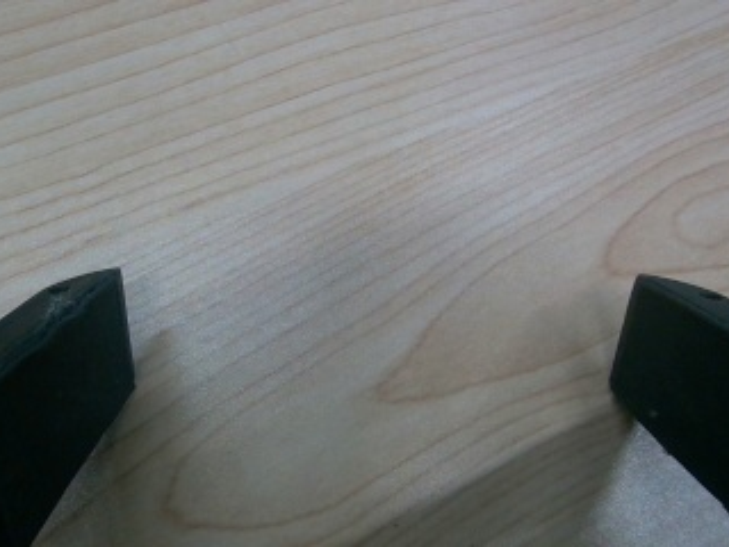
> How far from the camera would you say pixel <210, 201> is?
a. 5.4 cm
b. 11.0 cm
b
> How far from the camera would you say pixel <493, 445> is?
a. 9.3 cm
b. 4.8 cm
a
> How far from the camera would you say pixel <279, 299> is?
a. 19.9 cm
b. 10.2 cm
b
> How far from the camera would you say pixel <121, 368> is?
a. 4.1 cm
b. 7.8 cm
b
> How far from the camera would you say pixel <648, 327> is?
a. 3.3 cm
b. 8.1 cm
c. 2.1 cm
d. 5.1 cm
b
